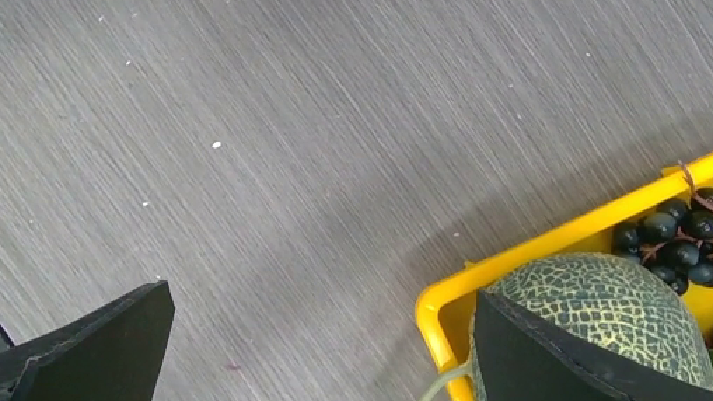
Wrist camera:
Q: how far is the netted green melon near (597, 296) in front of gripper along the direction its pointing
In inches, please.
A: 2.1 in forward.
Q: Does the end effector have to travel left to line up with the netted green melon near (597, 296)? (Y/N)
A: N
